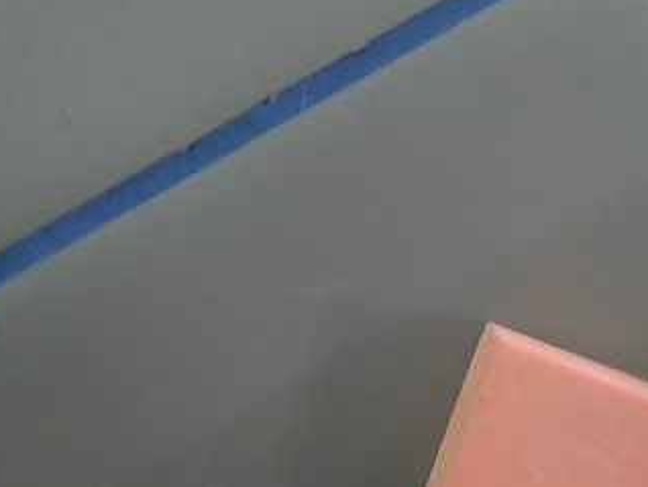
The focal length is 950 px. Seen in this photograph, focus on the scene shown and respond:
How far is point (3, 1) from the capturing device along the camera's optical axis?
1.065 ft

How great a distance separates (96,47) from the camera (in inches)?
12.66

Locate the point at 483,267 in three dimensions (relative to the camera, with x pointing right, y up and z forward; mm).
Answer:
(52, -8, 308)

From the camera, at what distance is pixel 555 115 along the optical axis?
0.31 meters

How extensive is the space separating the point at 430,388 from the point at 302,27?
12.6cm

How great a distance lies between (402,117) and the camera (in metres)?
0.31

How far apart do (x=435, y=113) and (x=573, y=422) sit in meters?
0.11

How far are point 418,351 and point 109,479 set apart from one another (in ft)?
0.36

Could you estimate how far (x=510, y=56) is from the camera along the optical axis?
12.09 inches

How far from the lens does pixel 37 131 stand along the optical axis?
0.32m

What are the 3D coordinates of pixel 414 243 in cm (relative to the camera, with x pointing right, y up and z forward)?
(3.0, 0.0, 31.1)

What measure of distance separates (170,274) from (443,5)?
12.6cm

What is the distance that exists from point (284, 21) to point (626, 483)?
0.18 m

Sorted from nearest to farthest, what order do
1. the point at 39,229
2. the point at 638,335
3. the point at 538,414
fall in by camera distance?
the point at 538,414 → the point at 638,335 → the point at 39,229

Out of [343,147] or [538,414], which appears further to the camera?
[343,147]

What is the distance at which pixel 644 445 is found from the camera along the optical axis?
248 millimetres

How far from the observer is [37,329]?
1.064ft

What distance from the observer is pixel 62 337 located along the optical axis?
0.32 metres

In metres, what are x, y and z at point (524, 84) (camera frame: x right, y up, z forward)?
(0.066, 0.053, 0.307)

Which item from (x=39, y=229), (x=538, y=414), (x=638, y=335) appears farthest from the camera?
(x=39, y=229)

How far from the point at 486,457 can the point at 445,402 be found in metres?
0.06

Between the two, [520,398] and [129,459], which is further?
[129,459]

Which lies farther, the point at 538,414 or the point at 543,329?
the point at 543,329
